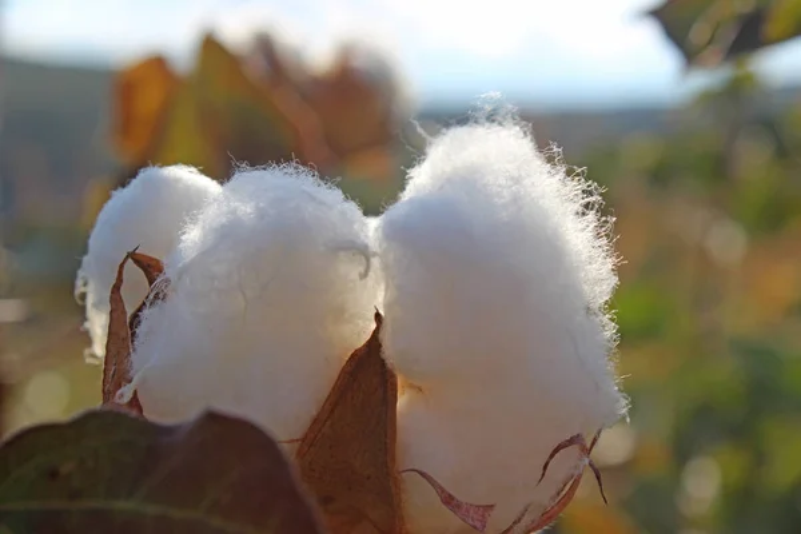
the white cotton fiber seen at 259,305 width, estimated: 3.8 centimetres
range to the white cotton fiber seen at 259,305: 21.8 centimetres
